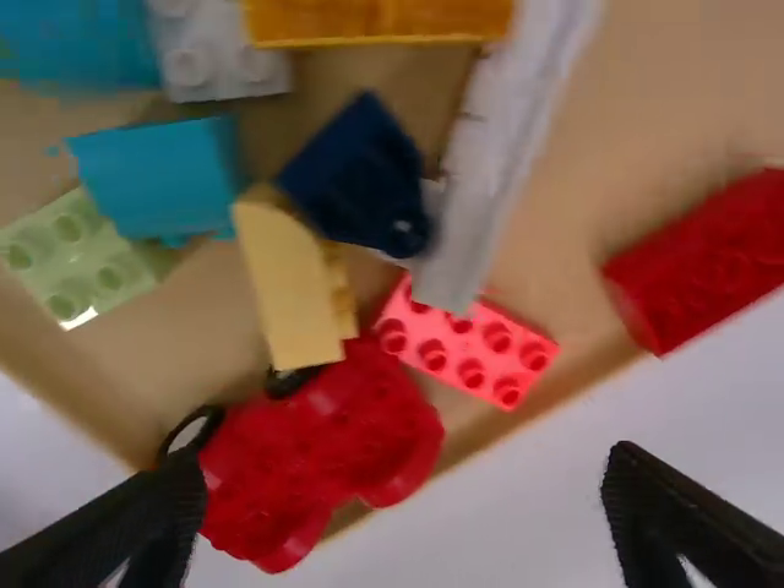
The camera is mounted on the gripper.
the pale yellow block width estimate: 25 mm
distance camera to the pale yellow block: 130 mm
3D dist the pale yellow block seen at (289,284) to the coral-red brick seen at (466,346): 68 mm
